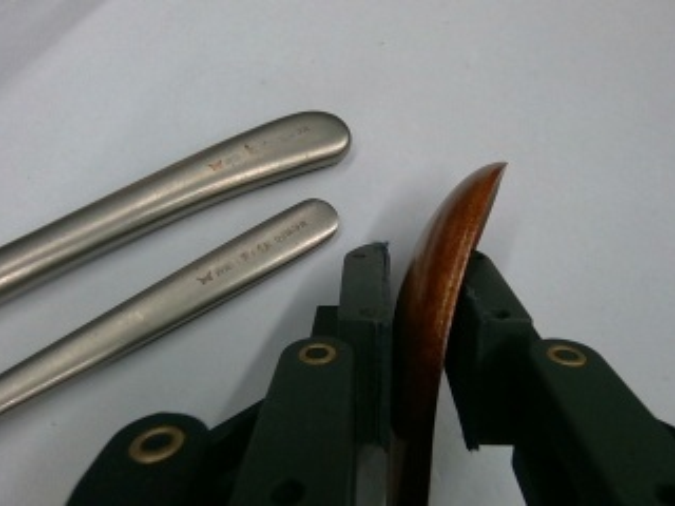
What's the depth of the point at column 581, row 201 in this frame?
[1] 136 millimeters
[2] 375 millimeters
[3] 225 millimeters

[1]

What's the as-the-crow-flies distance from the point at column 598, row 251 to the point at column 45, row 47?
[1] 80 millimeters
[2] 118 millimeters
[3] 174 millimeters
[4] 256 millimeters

[3]

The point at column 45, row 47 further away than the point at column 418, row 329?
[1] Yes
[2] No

[1]

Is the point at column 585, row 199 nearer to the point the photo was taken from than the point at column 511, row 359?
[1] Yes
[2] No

[2]

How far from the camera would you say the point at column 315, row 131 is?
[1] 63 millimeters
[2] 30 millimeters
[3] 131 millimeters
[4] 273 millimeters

[3]

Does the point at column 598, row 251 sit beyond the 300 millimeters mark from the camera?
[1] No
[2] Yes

[1]

